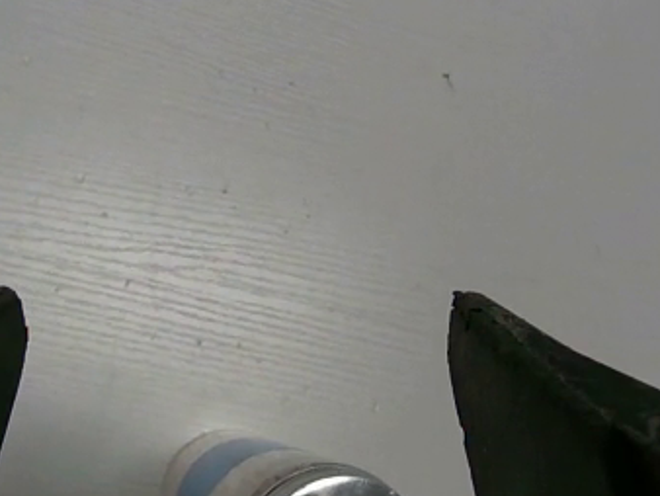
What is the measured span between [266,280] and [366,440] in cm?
8.9

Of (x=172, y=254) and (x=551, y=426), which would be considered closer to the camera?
(x=551, y=426)

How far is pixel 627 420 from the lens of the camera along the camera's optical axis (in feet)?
0.287

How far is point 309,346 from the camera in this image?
36.6 cm

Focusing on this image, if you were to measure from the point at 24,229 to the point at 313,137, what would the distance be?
0.146m

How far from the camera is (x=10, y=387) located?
0.139 metres

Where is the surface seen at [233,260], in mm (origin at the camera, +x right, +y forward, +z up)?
(-46, 360, -6)

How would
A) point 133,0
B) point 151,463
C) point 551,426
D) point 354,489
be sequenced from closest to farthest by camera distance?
point 551,426, point 354,489, point 151,463, point 133,0

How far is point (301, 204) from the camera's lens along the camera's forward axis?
37.6 centimetres

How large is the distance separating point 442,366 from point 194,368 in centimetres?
12.4

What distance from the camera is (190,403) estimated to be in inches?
13.49

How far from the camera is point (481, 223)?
40.9 centimetres

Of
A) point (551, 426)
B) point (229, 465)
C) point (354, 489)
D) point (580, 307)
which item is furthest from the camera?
point (580, 307)

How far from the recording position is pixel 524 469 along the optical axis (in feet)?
0.362

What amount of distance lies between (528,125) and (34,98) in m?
0.260

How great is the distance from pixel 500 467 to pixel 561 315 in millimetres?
311

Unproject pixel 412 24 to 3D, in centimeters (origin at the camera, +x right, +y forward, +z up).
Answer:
(4.4, 41.6, 12.1)

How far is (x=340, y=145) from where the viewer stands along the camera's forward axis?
15.32 inches

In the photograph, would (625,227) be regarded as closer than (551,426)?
No

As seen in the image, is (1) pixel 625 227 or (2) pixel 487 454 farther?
(1) pixel 625 227

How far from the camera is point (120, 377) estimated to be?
33.4 centimetres

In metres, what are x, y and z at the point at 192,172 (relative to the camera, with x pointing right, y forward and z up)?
(-0.066, 0.360, 0.036)
